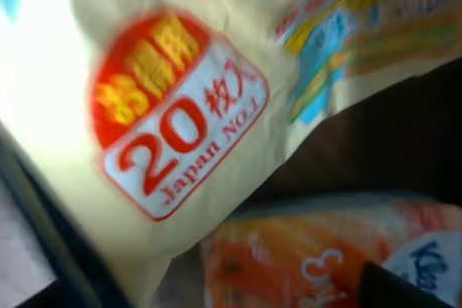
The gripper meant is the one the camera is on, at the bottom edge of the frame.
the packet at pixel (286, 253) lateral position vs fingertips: 2 cm to the right
